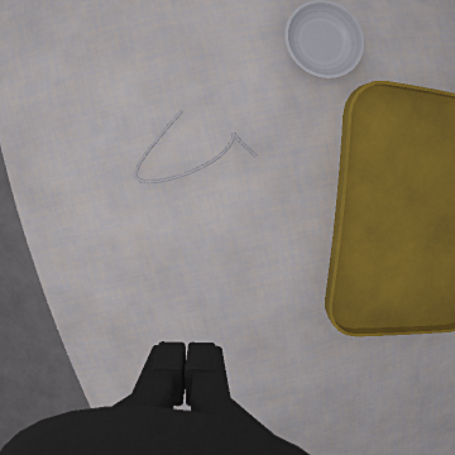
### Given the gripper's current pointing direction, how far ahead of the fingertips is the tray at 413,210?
Around 305 mm.

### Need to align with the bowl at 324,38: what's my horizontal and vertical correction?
Right 120 mm and up 179 mm.

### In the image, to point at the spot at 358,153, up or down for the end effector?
Up.

